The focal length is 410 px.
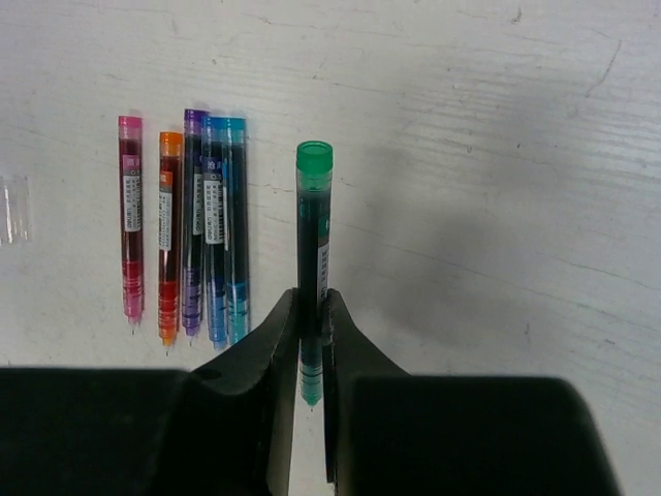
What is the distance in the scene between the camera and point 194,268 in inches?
7.97

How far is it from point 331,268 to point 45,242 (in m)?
0.202

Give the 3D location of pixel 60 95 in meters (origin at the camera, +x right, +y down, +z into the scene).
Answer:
(-0.150, -0.088, 0.222)

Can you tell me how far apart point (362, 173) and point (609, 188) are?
86mm

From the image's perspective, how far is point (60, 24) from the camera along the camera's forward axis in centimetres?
20.9

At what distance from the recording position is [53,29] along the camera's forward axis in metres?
0.212

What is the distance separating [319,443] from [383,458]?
193 millimetres

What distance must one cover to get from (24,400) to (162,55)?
195mm

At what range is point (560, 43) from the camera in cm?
12.7

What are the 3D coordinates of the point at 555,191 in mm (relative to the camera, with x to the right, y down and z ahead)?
(77, -21, 138)

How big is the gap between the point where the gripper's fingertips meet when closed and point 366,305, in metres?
0.036

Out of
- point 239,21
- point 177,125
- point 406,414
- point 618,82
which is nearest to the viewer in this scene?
point 406,414

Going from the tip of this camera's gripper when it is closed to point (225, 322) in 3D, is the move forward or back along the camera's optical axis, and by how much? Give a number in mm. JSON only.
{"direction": "forward", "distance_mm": 57}

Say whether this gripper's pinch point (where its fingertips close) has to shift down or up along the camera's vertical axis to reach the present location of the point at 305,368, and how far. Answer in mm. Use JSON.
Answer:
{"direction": "down", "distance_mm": 27}

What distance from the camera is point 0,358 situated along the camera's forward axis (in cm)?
32.0

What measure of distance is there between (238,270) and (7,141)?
186 mm

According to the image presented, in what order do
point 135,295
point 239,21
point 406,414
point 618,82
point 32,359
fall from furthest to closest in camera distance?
point 32,359 > point 135,295 > point 239,21 > point 618,82 > point 406,414

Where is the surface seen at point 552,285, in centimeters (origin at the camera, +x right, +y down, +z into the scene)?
(8.0, 1.1, 14.5)

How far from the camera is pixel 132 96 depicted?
0.201m

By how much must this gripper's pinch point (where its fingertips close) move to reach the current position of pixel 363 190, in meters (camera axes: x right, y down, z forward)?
(0.019, -0.042, 0.016)

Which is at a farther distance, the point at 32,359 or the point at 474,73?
the point at 32,359

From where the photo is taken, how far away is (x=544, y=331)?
0.492ft

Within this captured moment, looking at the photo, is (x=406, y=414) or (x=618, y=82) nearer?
(x=406, y=414)

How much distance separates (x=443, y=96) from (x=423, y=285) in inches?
2.85

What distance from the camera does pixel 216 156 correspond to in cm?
18.1

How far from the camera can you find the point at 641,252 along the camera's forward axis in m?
0.132

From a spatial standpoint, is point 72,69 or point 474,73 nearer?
point 474,73
